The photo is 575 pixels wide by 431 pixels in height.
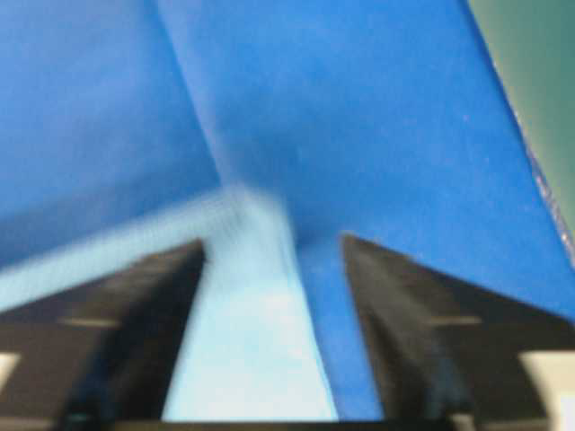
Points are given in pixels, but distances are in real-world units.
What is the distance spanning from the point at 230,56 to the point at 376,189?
0.098m

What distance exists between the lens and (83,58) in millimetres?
284

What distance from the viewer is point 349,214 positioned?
10.75 inches

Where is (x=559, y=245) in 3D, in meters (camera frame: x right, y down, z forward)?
(0.129, 0.010, 0.272)

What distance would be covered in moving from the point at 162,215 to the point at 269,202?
5.0 cm

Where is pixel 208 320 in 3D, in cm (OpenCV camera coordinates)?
(-3.3, 4.3, 25.9)

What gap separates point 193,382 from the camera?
9.94 inches

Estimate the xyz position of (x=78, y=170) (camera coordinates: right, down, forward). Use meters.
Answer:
(-0.096, -0.025, 0.272)

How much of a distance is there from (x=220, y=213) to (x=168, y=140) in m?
0.043

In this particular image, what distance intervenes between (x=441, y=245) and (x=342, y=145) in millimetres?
66

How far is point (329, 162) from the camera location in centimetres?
27.9

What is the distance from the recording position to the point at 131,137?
0.276 m

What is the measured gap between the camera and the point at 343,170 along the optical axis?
0.278 meters

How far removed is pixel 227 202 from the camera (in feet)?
0.893

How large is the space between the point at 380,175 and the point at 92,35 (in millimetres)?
156

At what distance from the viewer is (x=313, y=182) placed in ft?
0.906

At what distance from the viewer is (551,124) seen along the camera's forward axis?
287 mm

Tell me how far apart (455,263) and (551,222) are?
5.1cm
